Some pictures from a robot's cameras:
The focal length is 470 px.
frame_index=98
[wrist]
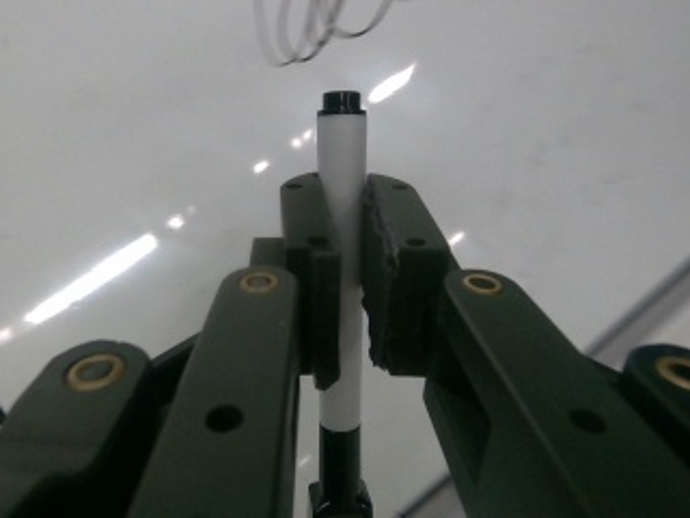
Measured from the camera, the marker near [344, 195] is 0.106 m away.
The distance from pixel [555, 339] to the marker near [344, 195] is 0.054 m.
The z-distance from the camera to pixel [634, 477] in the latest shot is 0.049 m.
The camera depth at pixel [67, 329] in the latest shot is 0.140 m.
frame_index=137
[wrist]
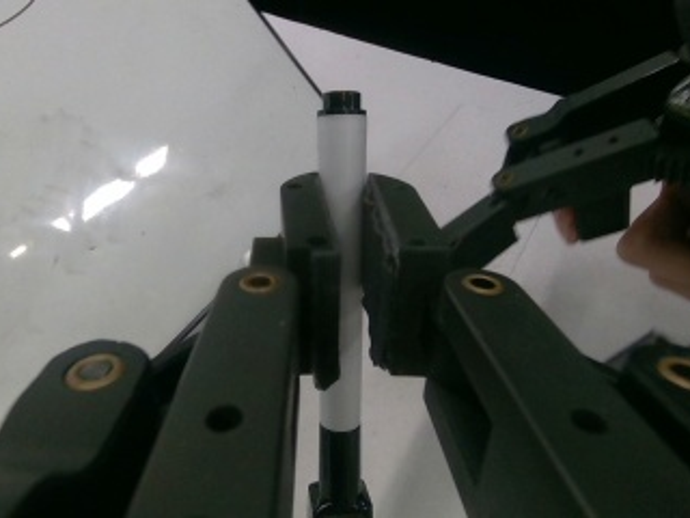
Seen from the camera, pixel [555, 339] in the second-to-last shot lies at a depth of 0.069 m.
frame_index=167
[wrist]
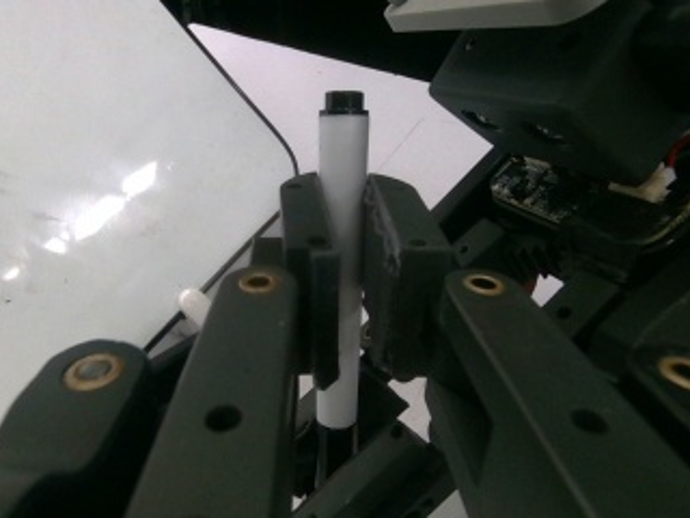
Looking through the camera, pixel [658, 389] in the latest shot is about 0.063 m away.
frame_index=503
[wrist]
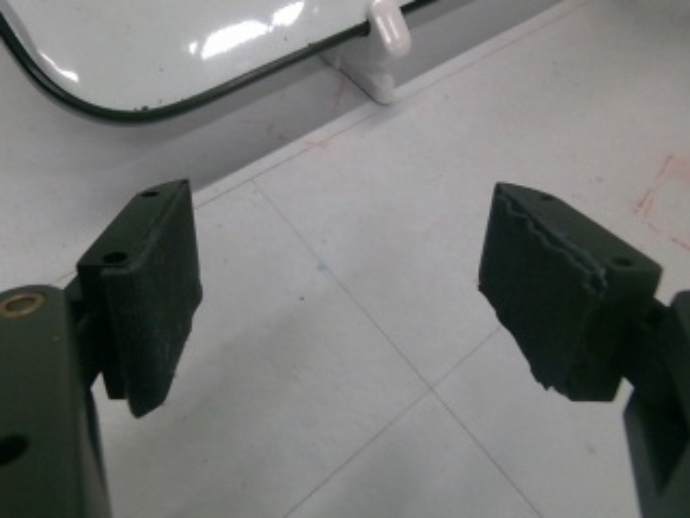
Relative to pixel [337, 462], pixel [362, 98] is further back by 0.072 m.
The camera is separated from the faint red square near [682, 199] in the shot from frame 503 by 0.192 m.
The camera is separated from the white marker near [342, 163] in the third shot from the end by 0.103 m.
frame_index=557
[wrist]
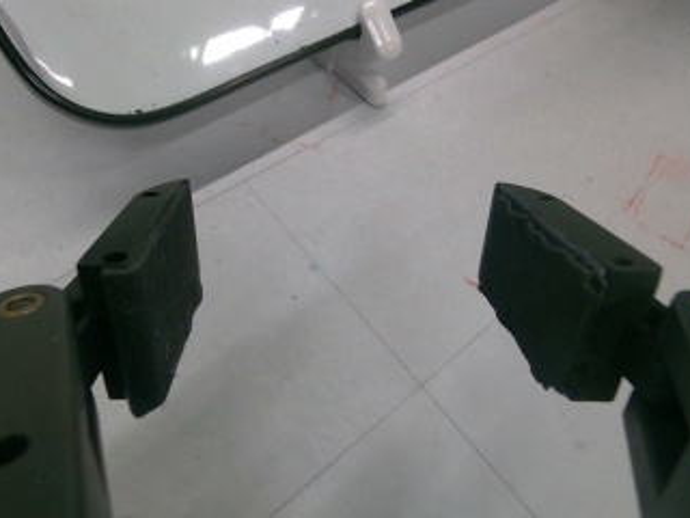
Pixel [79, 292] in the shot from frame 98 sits 0.142 m from the camera.
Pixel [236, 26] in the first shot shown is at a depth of 0.161 m.
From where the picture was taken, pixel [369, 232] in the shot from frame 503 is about 0.160 m away.
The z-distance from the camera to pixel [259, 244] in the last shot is 0.153 m.
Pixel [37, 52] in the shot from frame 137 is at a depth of 0.182 m.
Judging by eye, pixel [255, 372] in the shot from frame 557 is 0.132 m from the camera.
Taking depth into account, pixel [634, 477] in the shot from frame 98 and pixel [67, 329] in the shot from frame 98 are 0.147 m apart.
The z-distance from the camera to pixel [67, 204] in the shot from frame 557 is 0.150 m.
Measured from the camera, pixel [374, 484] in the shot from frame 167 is 0.105 m away.
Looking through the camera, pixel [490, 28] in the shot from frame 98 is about 0.186 m away.
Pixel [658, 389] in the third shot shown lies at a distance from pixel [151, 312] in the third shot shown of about 0.186 m.
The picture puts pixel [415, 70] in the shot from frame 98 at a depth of 0.177 m.
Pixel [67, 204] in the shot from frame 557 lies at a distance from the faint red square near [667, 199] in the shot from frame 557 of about 0.224 m.
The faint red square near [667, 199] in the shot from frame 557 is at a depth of 0.193 m.
